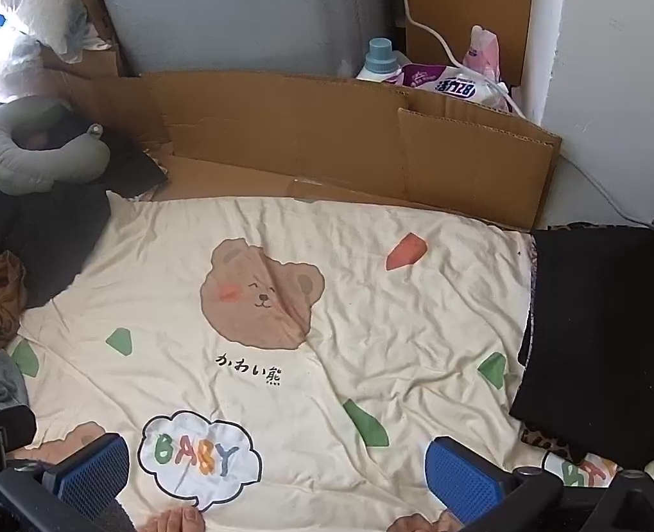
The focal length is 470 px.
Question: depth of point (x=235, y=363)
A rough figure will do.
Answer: 65 centimeters.

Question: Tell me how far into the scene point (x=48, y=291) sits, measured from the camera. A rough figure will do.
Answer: 73 centimeters.

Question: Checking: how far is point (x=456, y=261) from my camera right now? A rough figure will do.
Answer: 71 centimeters.

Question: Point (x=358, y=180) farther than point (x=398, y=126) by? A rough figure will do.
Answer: 14 centimeters.

